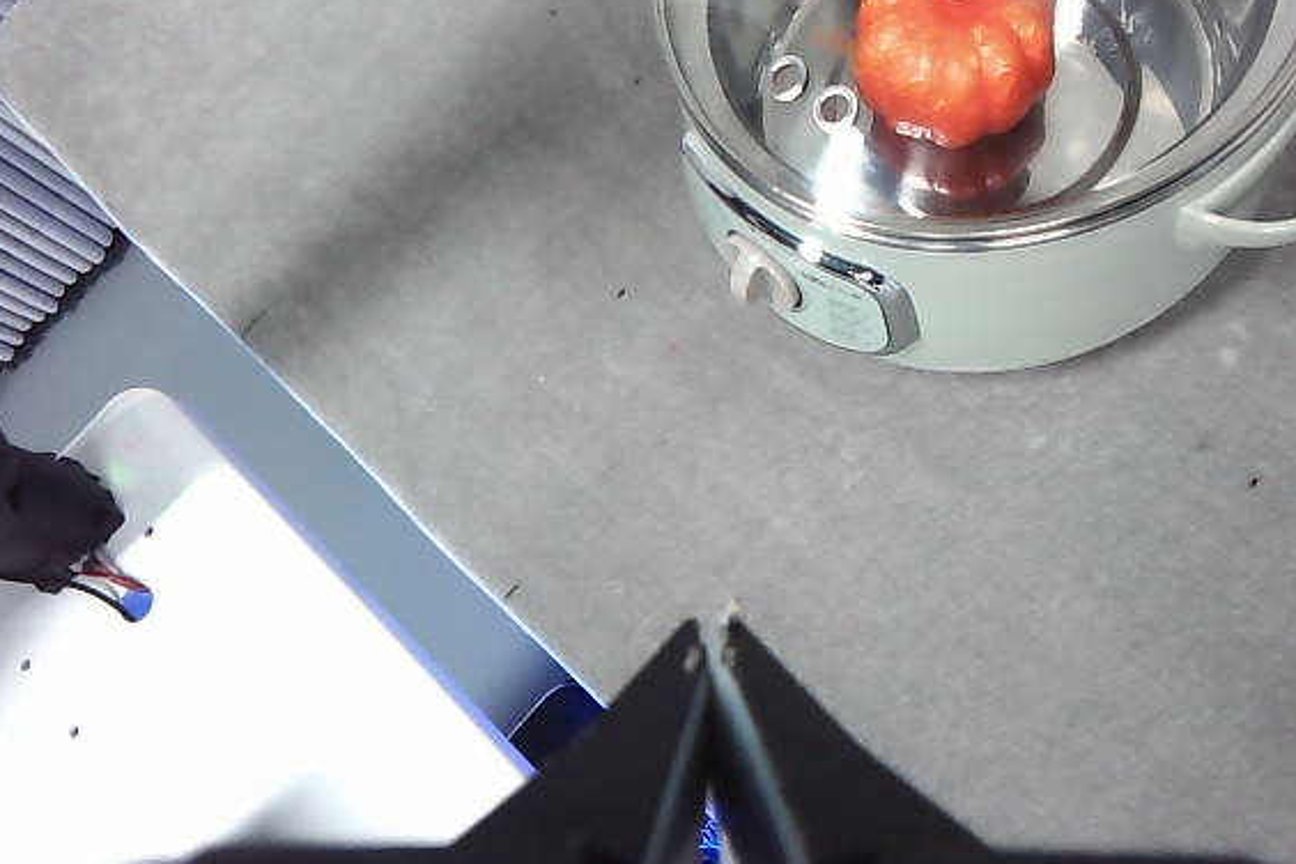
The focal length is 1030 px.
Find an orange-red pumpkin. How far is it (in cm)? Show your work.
Pixel: (952, 42)
Edge pixels: (853, 49), (1053, 54)
Span in pixels = sqrt((1053 - 853)^2 + (54 - 49)^2) = 200 px
Physical span ≈ 7.7 cm
Distance from the camera = focal length * physical span / span in pixels = 1030 * 7.7 / 200 = 39.7 cm
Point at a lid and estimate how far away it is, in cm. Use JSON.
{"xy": [1152, 12], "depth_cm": 44.9}
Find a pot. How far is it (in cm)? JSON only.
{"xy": [1039, 288], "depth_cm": 36.8}
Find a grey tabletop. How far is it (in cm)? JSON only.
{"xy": [421, 242], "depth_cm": 56.3}
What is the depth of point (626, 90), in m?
0.561
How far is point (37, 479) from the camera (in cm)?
52.9
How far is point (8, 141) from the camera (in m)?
1.507
